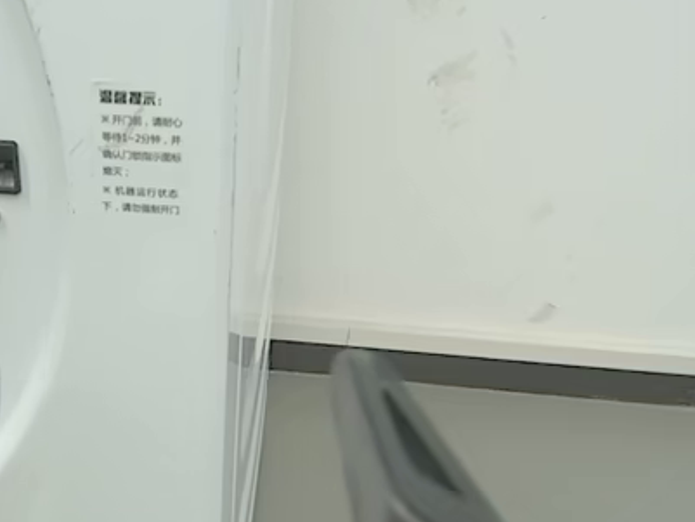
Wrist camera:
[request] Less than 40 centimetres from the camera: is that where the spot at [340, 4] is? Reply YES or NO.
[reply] NO
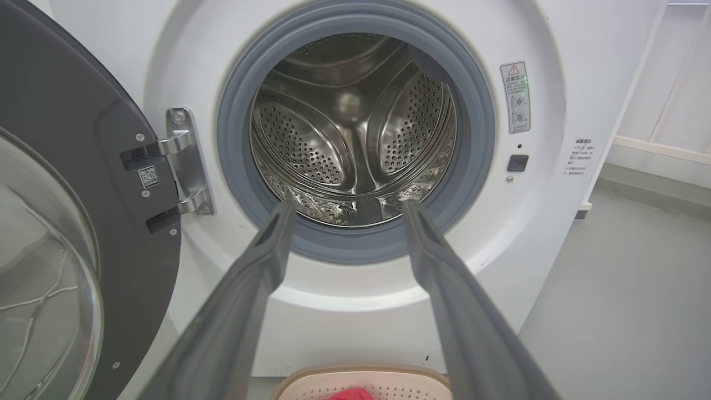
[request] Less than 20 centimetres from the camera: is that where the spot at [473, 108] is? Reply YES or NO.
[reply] NO
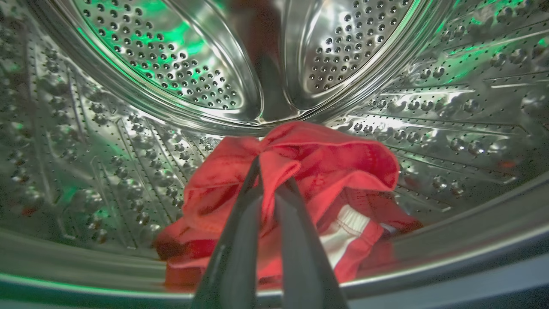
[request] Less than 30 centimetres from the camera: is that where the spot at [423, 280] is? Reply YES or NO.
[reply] YES
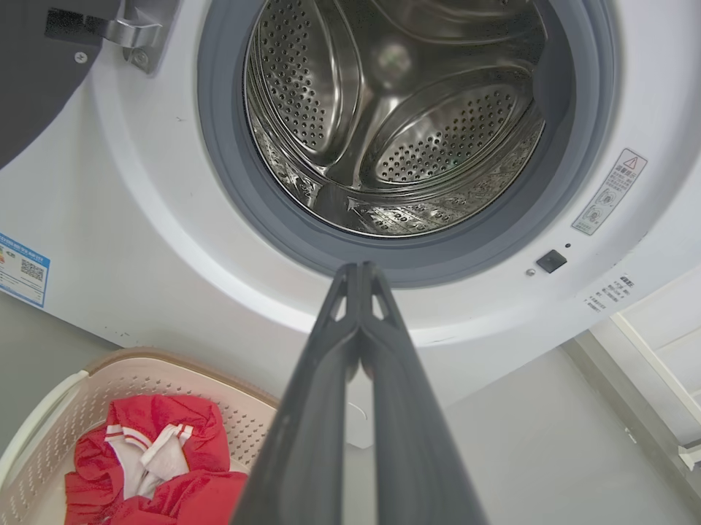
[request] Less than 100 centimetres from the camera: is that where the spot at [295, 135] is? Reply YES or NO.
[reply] YES
